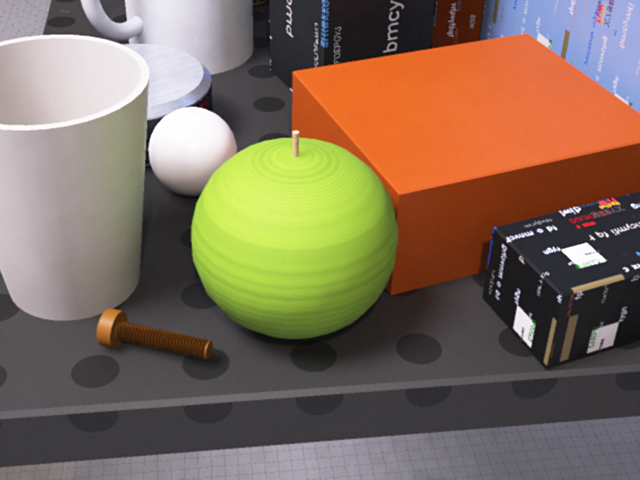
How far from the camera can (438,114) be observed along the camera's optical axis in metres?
0.442

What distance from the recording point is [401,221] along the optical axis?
39.7 centimetres

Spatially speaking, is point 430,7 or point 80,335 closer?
point 80,335

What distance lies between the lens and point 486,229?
0.419 meters

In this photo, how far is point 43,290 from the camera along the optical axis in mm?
390

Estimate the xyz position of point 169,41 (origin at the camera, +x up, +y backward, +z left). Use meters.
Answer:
(0.118, -0.575, 0.089)

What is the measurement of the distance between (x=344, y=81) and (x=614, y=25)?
133 millimetres

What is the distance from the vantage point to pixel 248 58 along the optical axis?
60.8 centimetres

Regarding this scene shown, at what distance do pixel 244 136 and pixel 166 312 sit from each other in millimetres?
152

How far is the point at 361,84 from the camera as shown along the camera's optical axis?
46.5cm

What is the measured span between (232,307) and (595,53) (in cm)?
23.9

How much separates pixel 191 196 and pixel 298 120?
0.065 meters

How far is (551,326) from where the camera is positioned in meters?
0.372

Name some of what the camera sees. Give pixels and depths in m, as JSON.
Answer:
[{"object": "cup", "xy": [71, 173], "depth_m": 0.353}, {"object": "bolt", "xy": [148, 336], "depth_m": 0.380}]

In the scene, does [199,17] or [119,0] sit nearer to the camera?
[199,17]

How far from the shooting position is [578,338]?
380 millimetres

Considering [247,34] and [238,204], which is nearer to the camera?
[238,204]

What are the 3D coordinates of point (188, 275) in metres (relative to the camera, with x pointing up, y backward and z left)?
(-0.016, -0.428, 0.058)
